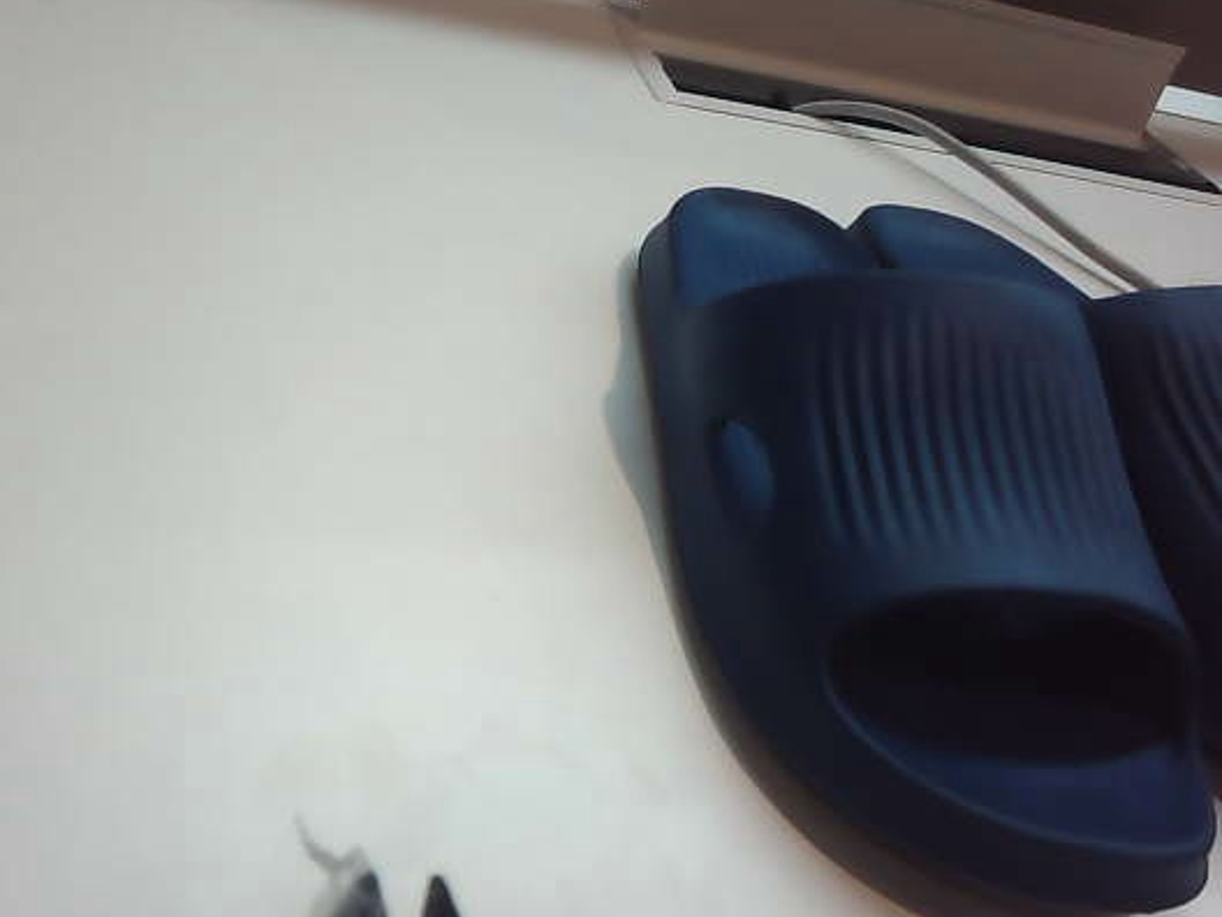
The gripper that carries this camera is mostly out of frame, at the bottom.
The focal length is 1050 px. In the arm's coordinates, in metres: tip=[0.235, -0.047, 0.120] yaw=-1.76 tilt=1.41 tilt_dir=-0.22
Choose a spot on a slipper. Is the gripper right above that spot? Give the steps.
Slipper: pixel (926, 593)
Where the gripper would land: below the picture
Error right in the picture ≈ 0.115 m
Error up in the picture ≈ 0.121 m
Picture right, in the arm's axes = (cos(yaw), sin(yaw)) = (cos(-1.76), sin(-1.76)) = (-0.188, -0.982)
Picture up, in the arm's axes = (-sin(yaw), cos(yaw)) = (0.982, -0.188)
Move = error right · picture right + error up · picture up = 0.115 · (-0.188, -0.982) + 0.121 · (0.982, -0.188) = (0.097, -0.136) m
Goal = tip + move = (0.235, -0.047) + (0.097, -0.136) = (0.332, -0.183) m
Length of the move = √(0.097² + (-0.136)²) = 0.167 m
Lined up (within 0.02 m)? 0.167 ≥ 0.02, so no
